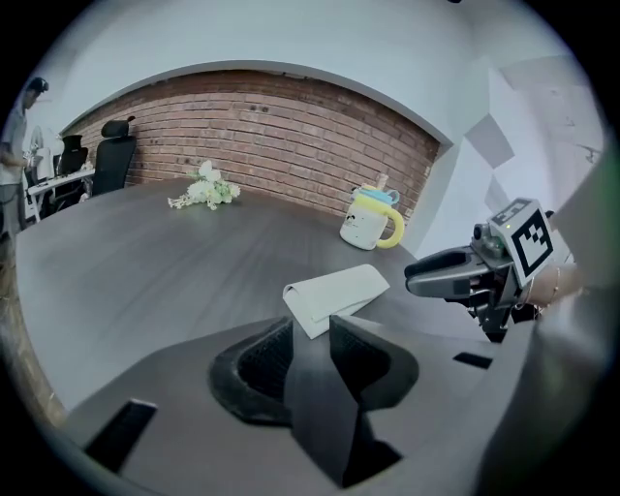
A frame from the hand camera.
Query: farther from camera: the surface at (x=337, y=229) or the surface at (x=304, y=184)?
Result: the surface at (x=304, y=184)
Query: Which of these two is further from the camera: the case at (x=337, y=295), the surface at (x=205, y=196)?
Result: the surface at (x=205, y=196)
Query: How far from the camera would you say the surface at (x=444, y=237) is?
Result: 71.4 cm
Query: What is the distance between the case at (x=337, y=295) and the surface at (x=356, y=222), measured point to point?
Result: 26.7 cm
Query: Compare the depth of the surface at (x=356, y=222) and the surface at (x=313, y=365). Which is farther?
Result: the surface at (x=356, y=222)
